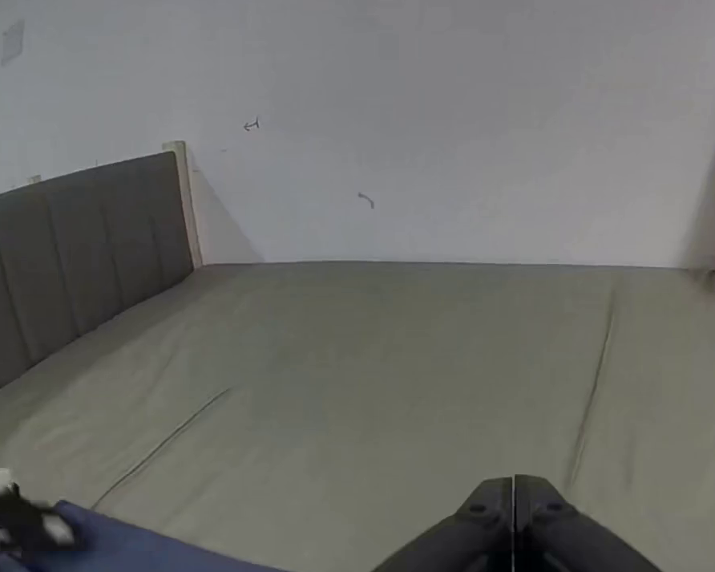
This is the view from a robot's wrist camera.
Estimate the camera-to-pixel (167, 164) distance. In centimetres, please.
127.3cm
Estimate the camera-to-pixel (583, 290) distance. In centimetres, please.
85.9cm
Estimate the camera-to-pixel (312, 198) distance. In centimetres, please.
124.4cm
